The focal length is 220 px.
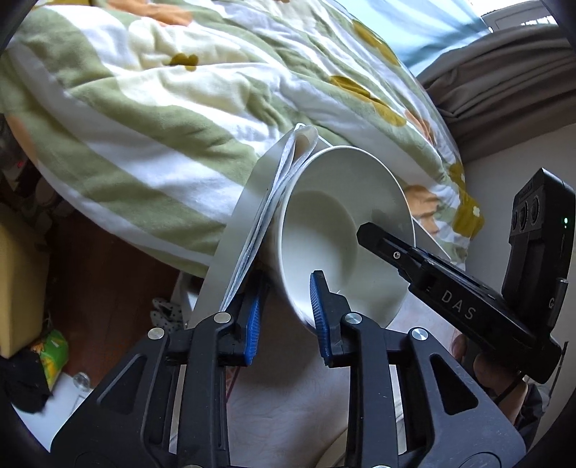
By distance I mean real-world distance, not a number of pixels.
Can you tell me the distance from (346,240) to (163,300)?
30.04 inches

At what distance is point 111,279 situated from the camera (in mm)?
599

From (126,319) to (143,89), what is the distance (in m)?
0.776

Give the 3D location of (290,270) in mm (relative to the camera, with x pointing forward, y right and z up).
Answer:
(144, 1, -32)

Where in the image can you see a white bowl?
(346, 230)

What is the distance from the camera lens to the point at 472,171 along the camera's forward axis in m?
1.015

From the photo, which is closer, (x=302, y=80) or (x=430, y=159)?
(x=302, y=80)

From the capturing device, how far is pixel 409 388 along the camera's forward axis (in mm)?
49

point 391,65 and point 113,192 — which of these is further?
point 391,65

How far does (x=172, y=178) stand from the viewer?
292mm

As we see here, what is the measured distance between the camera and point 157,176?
28.1 centimetres

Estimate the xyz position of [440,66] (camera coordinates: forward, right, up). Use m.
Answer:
(0.769, 0.830, 0.854)

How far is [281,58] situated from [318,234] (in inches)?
17.86

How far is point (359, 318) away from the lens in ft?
0.256

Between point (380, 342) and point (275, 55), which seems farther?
point (275, 55)

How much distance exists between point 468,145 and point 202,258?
1497 millimetres

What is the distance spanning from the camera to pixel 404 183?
564mm

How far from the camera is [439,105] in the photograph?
93.2cm
